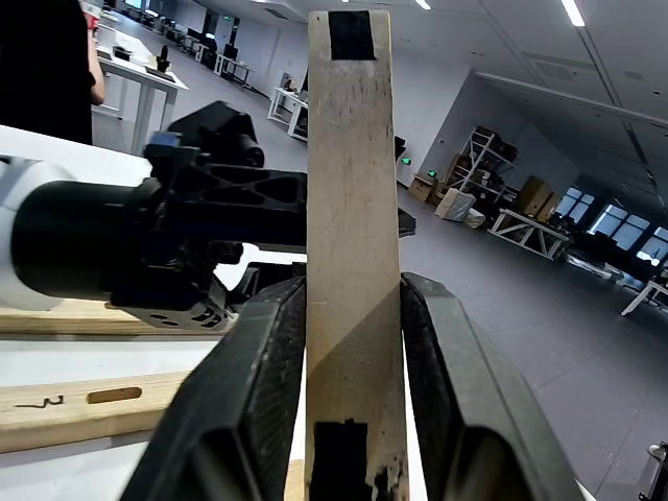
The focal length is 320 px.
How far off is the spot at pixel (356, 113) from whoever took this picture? 11.1 cm
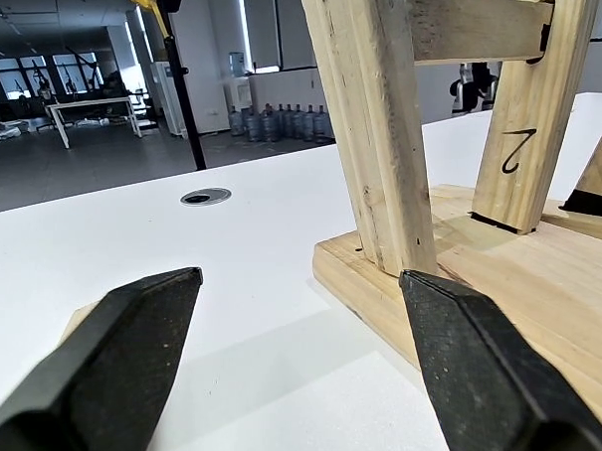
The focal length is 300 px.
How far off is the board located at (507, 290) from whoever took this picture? 13.9 cm
